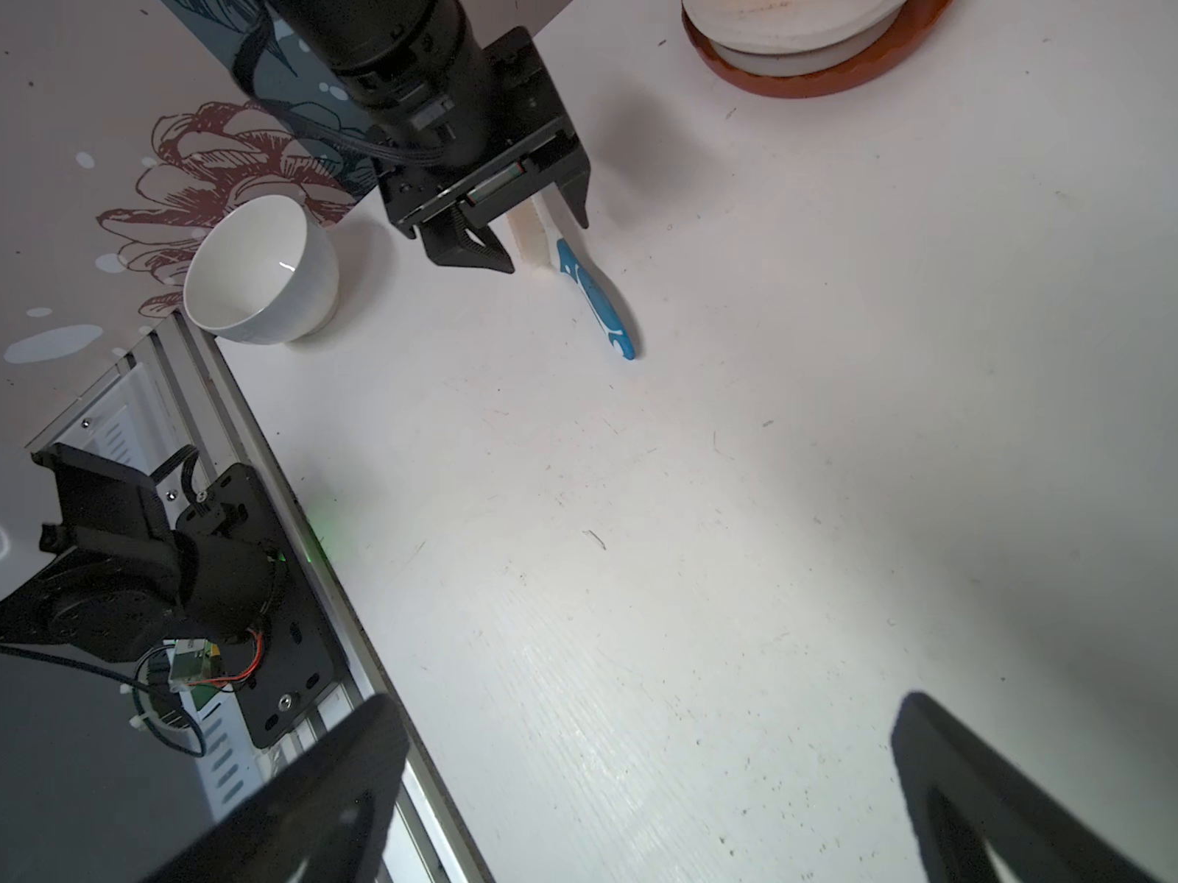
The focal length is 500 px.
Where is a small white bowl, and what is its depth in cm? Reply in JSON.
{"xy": [258, 272], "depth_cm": 42.8}
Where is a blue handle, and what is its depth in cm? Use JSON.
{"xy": [601, 302], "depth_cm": 35.5}
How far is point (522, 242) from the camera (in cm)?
38.7
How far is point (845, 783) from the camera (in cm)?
25.2
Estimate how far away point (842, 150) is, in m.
0.370
